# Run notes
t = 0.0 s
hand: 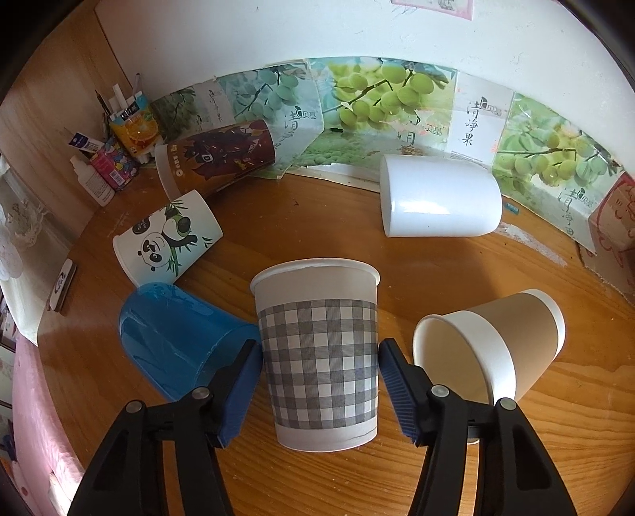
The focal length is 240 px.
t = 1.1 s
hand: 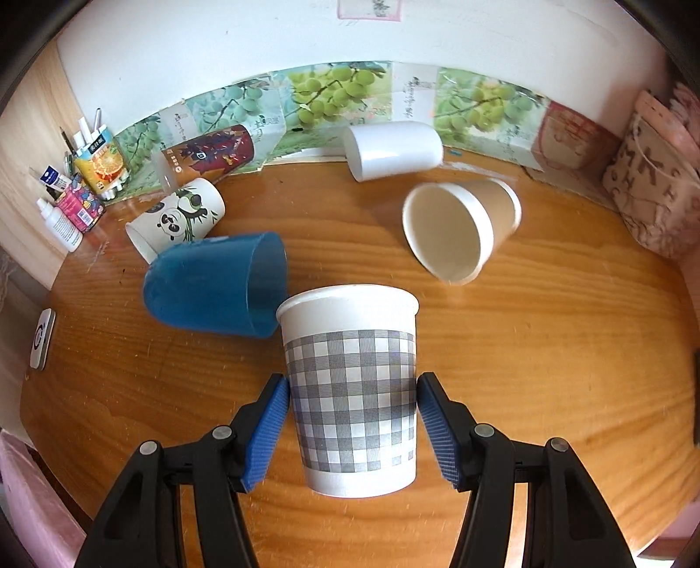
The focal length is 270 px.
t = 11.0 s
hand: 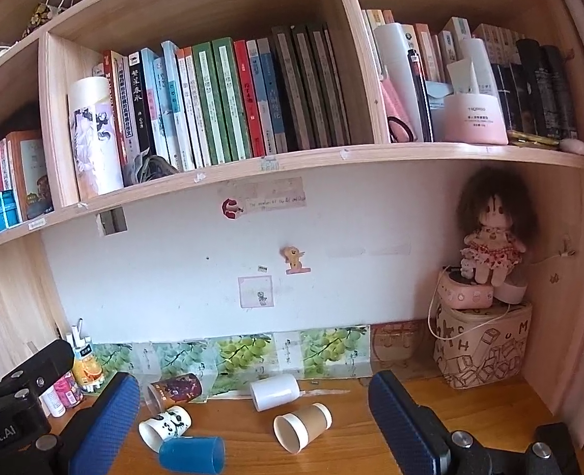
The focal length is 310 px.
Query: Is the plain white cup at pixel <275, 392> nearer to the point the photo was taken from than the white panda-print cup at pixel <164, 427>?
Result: No
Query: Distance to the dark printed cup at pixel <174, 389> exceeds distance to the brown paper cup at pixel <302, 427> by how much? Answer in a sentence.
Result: It's 120 millimeters deeper.
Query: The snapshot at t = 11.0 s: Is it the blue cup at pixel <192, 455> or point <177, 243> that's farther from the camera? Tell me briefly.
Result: point <177, 243>
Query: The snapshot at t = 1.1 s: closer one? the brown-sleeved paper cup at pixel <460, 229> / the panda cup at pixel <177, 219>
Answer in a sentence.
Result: The brown-sleeved paper cup is the nearer one.
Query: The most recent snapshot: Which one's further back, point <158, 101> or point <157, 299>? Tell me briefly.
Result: Point <157, 299>.
